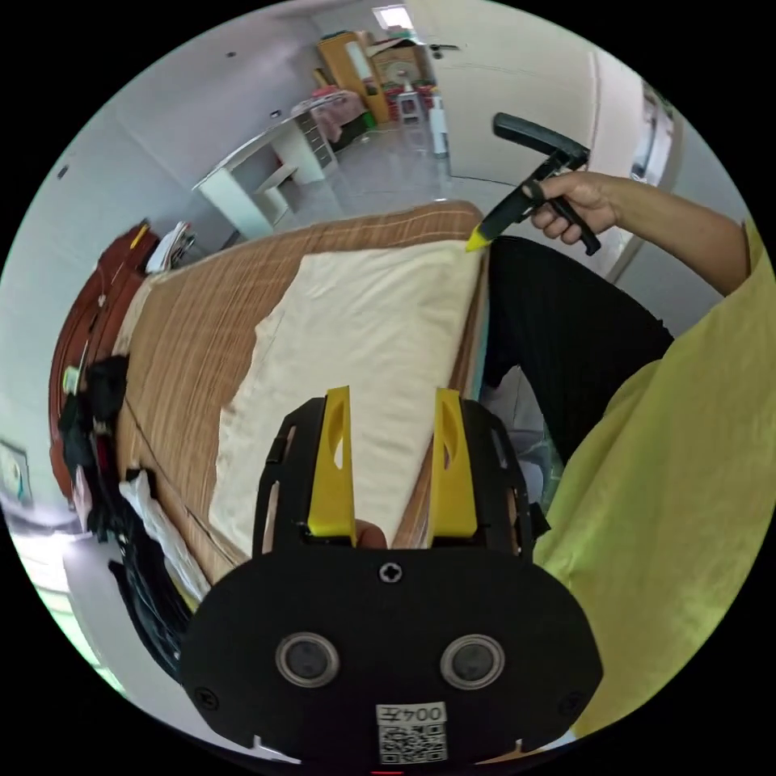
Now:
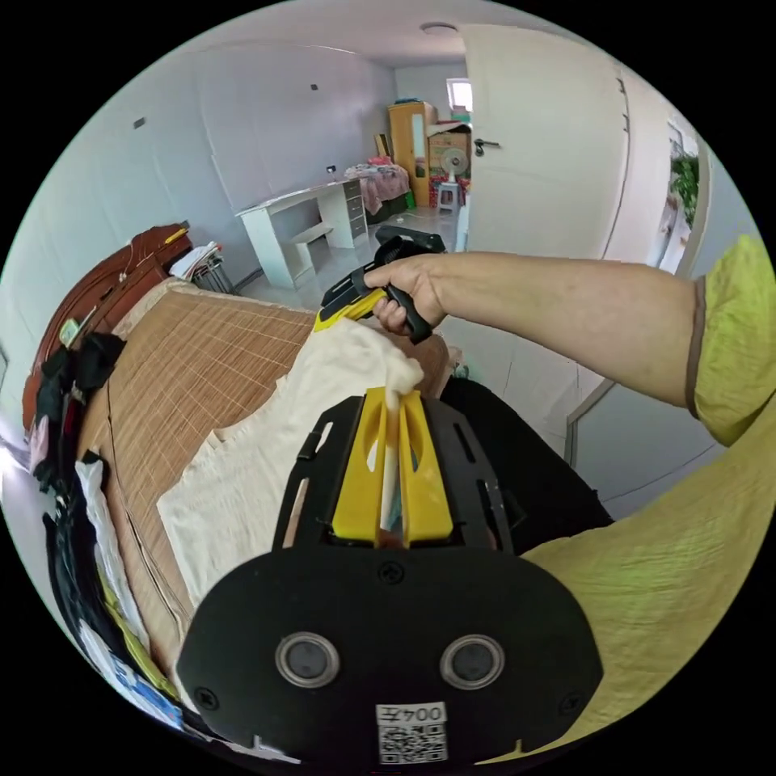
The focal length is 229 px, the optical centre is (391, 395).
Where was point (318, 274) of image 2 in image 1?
[296, 214]
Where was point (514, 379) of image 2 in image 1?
hidden
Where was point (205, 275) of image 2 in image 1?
[183, 256]
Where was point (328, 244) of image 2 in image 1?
[296, 183]
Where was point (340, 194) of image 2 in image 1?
[295, 130]
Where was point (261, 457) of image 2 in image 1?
[314, 367]
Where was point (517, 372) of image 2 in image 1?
hidden
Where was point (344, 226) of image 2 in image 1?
[309, 160]
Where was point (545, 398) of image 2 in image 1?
hidden
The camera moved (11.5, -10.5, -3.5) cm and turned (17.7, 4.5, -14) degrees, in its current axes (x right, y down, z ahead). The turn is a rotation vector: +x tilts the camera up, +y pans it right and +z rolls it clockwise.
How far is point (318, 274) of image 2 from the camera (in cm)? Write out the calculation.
In image 1: (296, 214)
Lens distortion: too large to triangulate
Depth ≈ 269.3 cm
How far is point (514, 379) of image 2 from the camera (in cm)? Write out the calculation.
In image 1: hidden, so can't triangulate
Depth ≈ 157.8 cm
